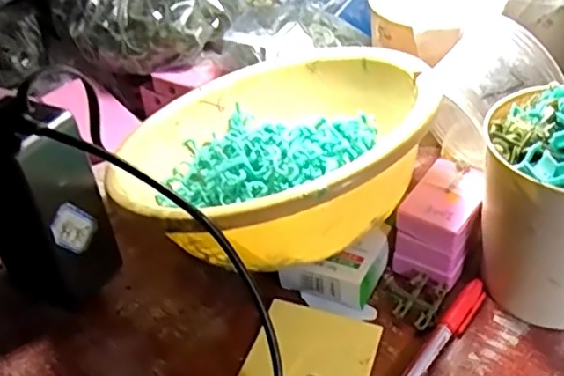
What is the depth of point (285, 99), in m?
0.38
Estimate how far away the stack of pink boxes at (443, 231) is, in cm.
41.6
